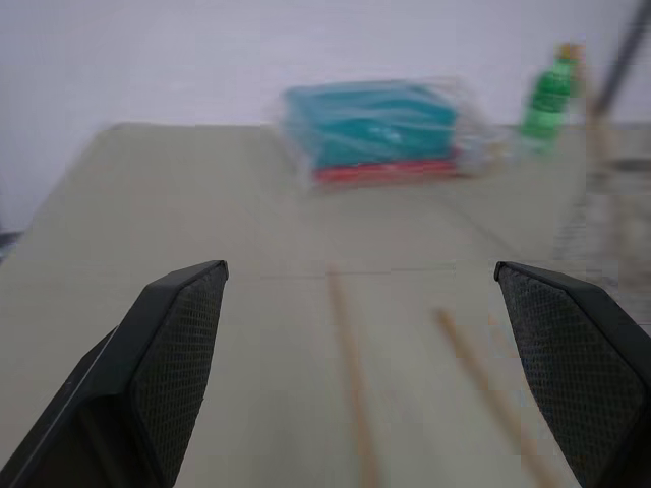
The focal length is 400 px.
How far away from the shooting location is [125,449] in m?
0.060

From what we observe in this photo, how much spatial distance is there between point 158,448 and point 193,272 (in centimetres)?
3.6

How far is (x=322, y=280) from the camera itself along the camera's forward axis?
0.364m

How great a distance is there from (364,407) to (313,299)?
10.8 centimetres

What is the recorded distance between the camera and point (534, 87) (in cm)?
65.0

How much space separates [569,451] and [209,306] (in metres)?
0.076

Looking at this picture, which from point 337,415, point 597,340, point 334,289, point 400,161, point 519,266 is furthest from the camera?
point 400,161

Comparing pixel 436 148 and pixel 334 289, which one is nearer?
pixel 334 289

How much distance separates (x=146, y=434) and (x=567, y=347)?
73 mm

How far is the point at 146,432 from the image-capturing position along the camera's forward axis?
60mm

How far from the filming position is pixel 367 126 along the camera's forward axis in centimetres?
52.1

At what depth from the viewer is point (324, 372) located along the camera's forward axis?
279mm

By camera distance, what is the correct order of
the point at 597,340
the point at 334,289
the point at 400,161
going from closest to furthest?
the point at 597,340
the point at 334,289
the point at 400,161

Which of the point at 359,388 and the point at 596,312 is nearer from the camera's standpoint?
the point at 596,312

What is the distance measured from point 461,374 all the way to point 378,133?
334 millimetres

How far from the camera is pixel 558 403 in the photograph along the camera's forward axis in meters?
0.076

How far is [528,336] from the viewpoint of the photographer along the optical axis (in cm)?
8.8

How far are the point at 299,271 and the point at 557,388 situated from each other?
0.995ft

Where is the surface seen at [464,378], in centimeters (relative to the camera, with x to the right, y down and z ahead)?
(9.8, 9.3, 28.0)

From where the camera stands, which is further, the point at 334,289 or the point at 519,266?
the point at 334,289

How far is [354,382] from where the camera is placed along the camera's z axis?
0.274 meters

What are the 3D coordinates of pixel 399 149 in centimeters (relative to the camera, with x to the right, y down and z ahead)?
(9.7, -12.6, 52.4)

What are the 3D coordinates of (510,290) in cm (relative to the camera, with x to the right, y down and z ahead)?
(4.5, 1.1, 9.6)
